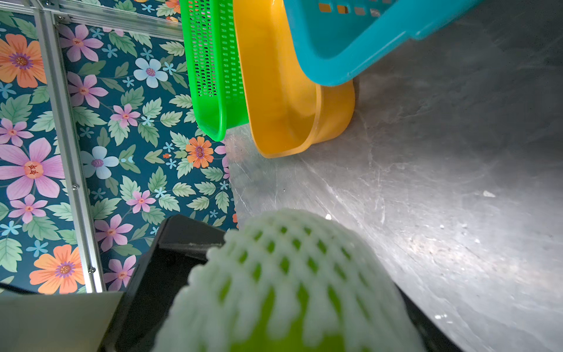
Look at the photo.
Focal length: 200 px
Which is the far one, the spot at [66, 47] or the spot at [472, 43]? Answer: the spot at [66, 47]
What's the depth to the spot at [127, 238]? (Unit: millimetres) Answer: ~608 millimetres
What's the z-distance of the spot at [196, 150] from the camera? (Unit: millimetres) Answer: ~711 millimetres
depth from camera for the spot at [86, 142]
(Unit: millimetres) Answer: ~559 millimetres
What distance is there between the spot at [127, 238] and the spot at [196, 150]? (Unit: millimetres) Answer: ~328 millimetres
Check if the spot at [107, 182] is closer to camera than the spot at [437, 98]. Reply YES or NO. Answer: NO
